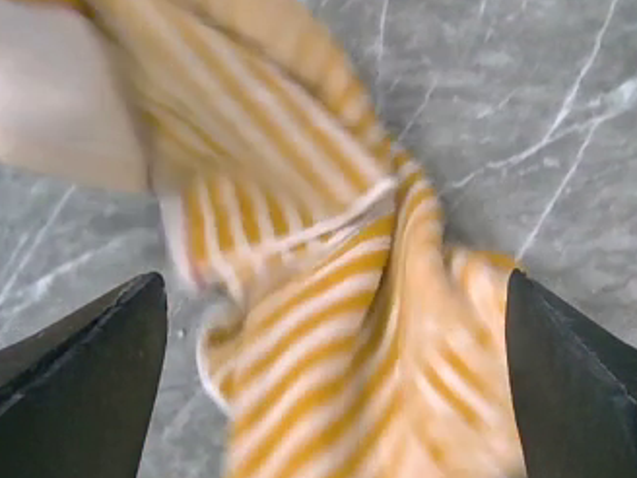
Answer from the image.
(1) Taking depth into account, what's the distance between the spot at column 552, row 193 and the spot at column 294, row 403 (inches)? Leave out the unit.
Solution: 6.6
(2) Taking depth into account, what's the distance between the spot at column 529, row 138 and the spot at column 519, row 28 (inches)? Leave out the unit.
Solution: 2.9
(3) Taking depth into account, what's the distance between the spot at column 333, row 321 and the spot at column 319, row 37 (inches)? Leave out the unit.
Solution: 6.0
